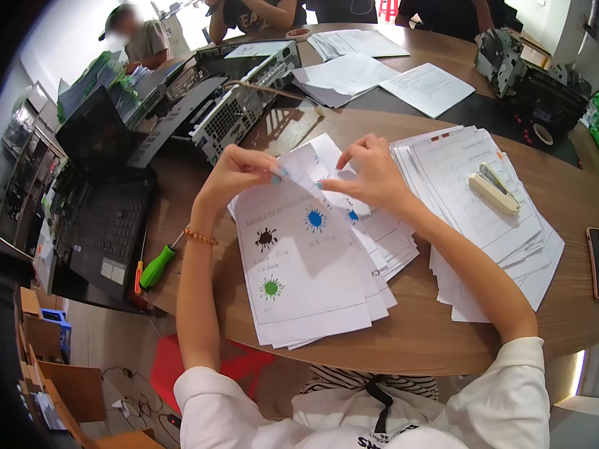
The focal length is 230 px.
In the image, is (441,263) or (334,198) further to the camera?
(334,198)

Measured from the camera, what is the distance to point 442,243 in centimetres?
21.6

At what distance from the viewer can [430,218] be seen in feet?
0.739

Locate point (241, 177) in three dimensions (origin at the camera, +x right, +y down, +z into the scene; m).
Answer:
(-0.070, -0.055, 0.265)

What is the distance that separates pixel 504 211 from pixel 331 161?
275 millimetres

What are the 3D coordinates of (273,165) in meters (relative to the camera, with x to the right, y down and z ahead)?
(-0.030, -0.066, 0.255)

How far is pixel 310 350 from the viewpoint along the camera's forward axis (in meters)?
0.261

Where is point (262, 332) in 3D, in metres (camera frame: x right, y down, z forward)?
(-0.051, 0.139, 0.277)

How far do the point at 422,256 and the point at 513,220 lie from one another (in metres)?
0.162

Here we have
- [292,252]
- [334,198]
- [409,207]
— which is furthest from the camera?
[334,198]

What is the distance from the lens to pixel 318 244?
26.7cm

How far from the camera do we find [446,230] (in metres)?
0.216

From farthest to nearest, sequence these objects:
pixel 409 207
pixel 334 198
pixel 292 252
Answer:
pixel 334 198, pixel 292 252, pixel 409 207

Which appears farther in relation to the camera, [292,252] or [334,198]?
[334,198]

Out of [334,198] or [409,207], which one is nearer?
[409,207]

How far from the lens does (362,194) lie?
0.256m

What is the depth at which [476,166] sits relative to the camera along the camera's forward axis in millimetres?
276

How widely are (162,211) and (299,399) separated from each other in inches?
18.47

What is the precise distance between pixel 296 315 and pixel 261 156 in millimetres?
191

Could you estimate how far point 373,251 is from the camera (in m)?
0.273

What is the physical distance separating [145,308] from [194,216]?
1282mm

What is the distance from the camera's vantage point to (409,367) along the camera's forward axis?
22.0 cm

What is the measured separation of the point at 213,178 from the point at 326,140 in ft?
0.585
